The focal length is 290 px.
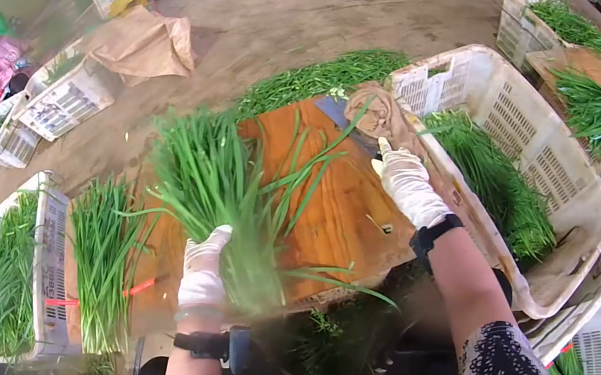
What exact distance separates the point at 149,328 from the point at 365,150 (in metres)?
0.544

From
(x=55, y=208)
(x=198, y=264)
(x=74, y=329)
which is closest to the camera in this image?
(x=198, y=264)

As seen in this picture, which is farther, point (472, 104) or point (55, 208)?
point (472, 104)

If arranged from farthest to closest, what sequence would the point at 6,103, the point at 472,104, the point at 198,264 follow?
the point at 6,103
the point at 472,104
the point at 198,264

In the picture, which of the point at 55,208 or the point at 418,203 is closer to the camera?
the point at 418,203

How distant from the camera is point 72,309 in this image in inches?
18.50

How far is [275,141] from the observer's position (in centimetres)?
59.3

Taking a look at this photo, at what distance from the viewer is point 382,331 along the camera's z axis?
2.184 ft

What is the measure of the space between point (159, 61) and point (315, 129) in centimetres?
110.8

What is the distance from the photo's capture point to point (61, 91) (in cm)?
109.1

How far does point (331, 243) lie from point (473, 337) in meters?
0.289

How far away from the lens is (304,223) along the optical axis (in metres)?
0.511

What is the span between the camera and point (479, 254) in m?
0.328

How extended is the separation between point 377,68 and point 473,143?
47.0cm

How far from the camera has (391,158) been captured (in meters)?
0.495

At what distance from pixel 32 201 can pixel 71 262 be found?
480 mm

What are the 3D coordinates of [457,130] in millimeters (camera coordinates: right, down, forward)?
(534, -196, 862)

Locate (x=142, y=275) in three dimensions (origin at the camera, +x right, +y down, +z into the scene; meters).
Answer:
(-0.308, 0.173, 0.491)

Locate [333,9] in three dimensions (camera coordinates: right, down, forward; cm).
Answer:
(22.7, -104.4, 146.7)

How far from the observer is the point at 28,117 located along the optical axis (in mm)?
1087

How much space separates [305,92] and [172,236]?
2.348 feet

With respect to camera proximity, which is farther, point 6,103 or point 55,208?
point 6,103

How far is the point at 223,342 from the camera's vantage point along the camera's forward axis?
0.343 m
